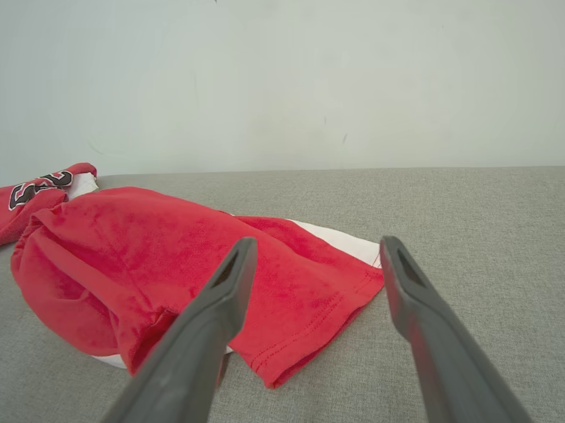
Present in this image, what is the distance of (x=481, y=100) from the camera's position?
44.6 cm

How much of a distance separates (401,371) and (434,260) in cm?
10.3

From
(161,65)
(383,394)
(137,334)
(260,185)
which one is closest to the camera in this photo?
(383,394)

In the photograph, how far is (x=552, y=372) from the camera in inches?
6.43

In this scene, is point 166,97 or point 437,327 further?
point 166,97

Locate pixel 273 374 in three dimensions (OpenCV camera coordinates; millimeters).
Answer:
(-5, 99, 189)

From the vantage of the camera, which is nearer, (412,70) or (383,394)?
(383,394)

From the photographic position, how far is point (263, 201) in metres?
0.390

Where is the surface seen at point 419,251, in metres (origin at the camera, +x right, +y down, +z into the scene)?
(0.122, 0.036, 0.262)

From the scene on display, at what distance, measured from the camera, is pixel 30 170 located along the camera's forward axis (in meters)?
0.845

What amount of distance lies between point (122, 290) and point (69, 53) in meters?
0.613

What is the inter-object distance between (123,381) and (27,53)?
2.395ft

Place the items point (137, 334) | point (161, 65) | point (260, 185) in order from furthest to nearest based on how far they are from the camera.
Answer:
point (161, 65) → point (260, 185) → point (137, 334)

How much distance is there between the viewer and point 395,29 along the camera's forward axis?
43.6 cm

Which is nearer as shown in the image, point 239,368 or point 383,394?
point 383,394

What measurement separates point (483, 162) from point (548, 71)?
162 millimetres

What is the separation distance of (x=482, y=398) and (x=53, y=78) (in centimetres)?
85.7

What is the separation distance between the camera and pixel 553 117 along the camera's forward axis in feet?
1.385

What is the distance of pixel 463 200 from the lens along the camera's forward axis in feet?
1.033

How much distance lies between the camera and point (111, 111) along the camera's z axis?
2.217 feet

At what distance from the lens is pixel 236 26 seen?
1.670 ft

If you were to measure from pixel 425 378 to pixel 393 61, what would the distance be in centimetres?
49.9

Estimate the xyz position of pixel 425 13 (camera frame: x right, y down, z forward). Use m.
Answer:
(0.203, -0.285, 0.413)
